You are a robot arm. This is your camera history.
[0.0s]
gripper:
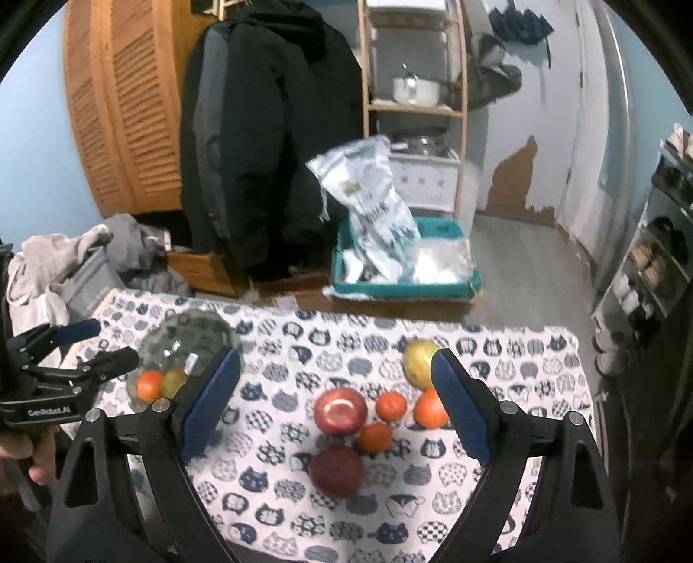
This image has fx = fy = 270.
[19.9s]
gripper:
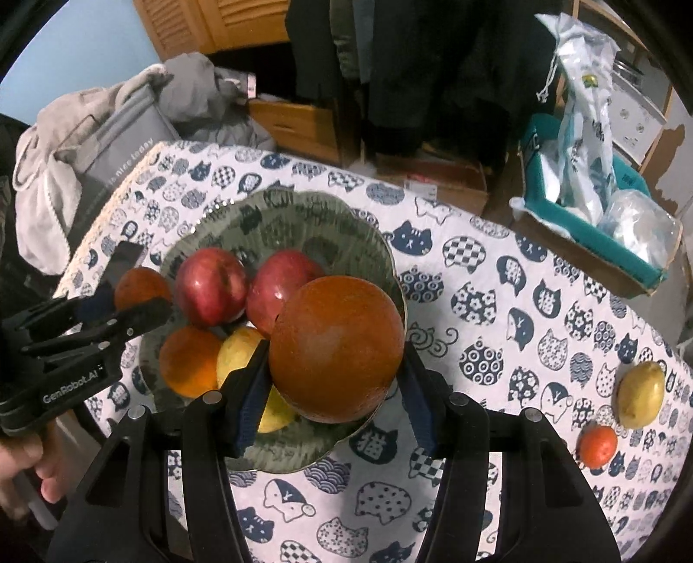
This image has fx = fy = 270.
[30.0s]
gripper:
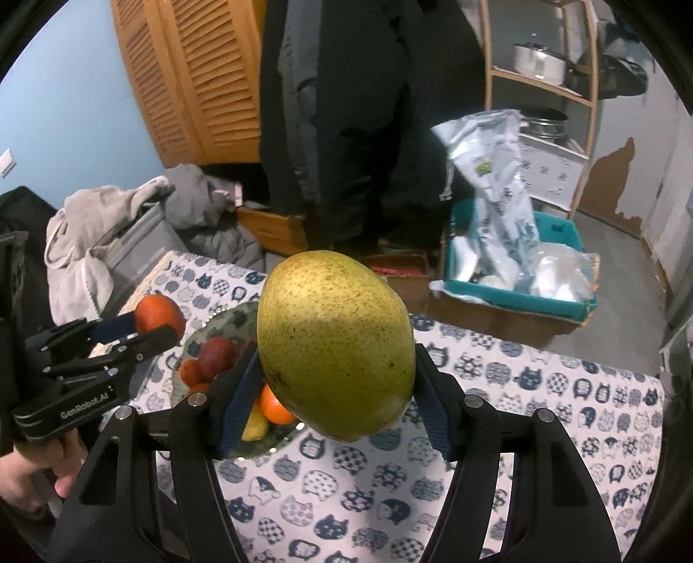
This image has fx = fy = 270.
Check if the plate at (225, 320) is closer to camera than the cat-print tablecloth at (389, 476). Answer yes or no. No
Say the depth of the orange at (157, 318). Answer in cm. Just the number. 16.5
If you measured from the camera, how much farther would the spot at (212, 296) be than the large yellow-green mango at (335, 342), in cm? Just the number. 41.0
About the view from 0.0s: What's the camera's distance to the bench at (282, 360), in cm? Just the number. 41.5
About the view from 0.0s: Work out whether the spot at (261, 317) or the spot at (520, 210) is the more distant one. spot at (520, 210)
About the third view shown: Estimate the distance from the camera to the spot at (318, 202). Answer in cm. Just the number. 61.5
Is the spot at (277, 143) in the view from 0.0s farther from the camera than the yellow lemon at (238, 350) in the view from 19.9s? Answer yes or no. Yes
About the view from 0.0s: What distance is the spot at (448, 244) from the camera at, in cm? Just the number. 56.0
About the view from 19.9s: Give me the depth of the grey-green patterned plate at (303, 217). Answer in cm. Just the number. 27.3
